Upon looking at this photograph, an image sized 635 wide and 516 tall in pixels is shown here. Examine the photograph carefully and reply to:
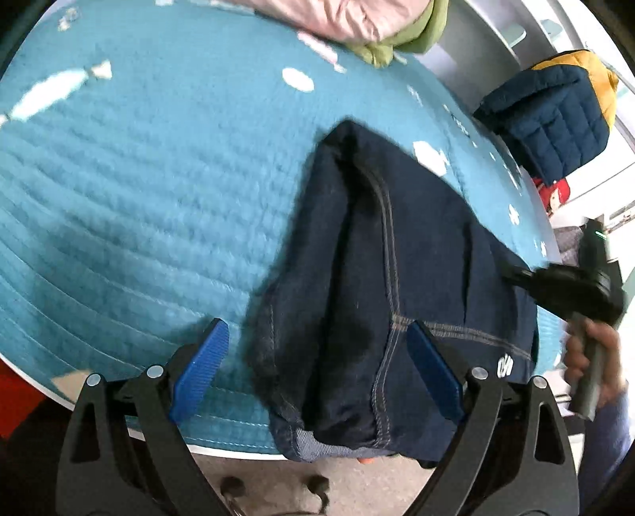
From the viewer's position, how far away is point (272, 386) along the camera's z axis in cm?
11.5

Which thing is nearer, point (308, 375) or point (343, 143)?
point (308, 375)

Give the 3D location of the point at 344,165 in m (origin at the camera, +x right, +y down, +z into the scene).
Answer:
(0.021, -0.073, 0.185)

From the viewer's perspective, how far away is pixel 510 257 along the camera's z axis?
29.0cm

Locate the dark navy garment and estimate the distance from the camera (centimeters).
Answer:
(380,286), 14.6 centimeters

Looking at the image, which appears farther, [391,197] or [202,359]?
[391,197]

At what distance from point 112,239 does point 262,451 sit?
14.9cm

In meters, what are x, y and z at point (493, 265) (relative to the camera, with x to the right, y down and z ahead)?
(0.200, 0.010, 0.227)

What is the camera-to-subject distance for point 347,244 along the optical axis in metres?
0.157

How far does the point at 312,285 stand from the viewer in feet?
0.466

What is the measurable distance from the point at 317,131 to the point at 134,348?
0.753 feet

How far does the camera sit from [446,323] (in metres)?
0.163

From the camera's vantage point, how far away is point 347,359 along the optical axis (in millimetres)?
121

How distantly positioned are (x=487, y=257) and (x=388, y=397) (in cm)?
19.4

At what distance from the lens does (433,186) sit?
0.665 ft

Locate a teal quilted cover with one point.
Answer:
(151, 191)

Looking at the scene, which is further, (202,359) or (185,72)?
(185,72)

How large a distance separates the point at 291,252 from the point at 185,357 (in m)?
0.093

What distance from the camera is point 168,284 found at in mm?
113
